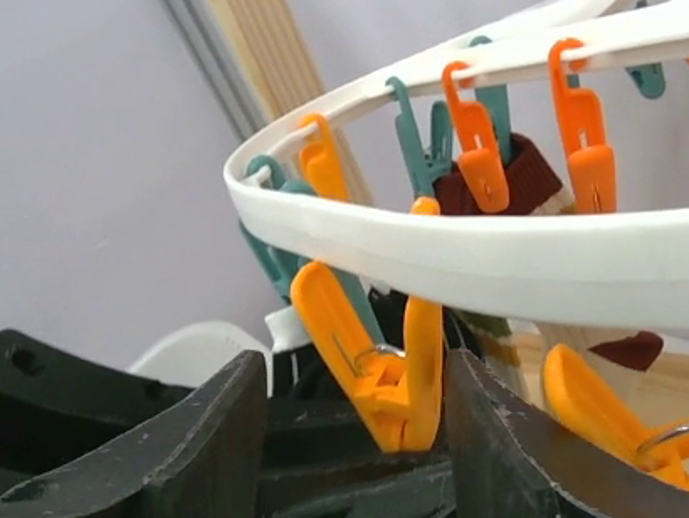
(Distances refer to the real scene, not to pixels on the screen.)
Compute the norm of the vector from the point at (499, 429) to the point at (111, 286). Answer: ~735 millimeters
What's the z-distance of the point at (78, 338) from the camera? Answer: ~760 millimeters
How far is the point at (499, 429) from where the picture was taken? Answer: ~103 millimeters
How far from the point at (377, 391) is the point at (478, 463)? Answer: ~46 millimeters
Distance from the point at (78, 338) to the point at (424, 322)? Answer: ~701 millimeters
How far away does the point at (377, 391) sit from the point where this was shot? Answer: ~156 millimeters
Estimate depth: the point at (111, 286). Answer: ~776 millimeters
